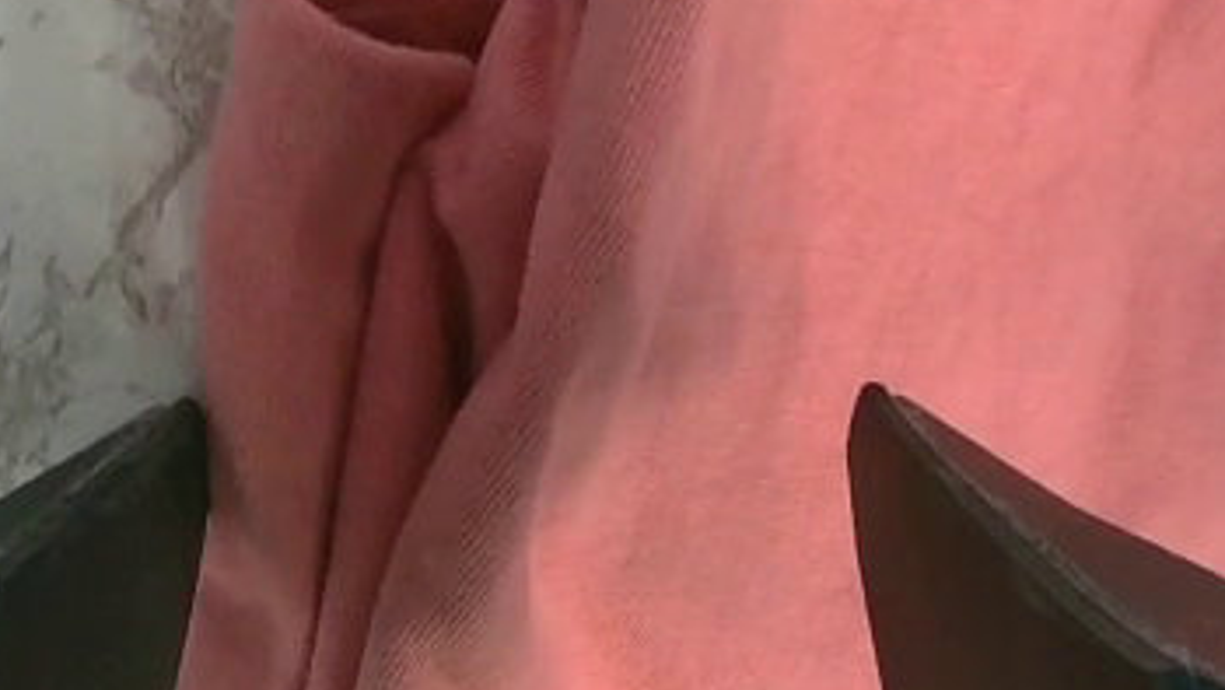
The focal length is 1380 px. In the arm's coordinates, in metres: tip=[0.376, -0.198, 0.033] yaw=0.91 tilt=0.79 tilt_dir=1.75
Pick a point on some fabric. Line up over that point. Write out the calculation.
Fabric: at (922, 29)
Going straight down, the gripper lands at: (518, 432)
Error right in the image ~ 0.052 m
Error up in the image ~ 0.041 m
Image right, in the arm's axes = (cos(yaw), sin(yaw)) = (cos(0.91), sin(0.91)) = (0.614, 0.790)
Image up, in the arm's axes = (-sin(yaw), cos(yaw)) = (-0.790, 0.614)
Move = error right * image right + error up * image up = 0.052 * (0.614, 0.790) + 0.041 * (-0.790, 0.614) = (0.000, 0.066) m
Goal = tip + move = (0.376, -0.198) + (0.000, 0.066) = (0.376, -0.132) m
Distance to move = sqrt(0.000**2 + 0.066**2) = 0.066 m
Lined up before moving (within 0.02 m)? 0.066 >= 0.02, so no
